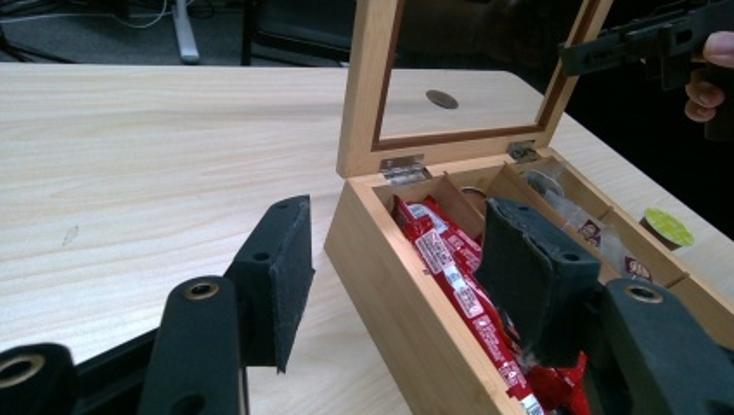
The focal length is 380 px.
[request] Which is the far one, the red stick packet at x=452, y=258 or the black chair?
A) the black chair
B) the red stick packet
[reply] A)
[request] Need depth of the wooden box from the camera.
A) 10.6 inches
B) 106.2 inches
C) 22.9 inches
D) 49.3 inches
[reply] A)
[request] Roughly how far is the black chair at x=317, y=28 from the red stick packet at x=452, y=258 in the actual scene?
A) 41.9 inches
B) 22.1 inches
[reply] A)
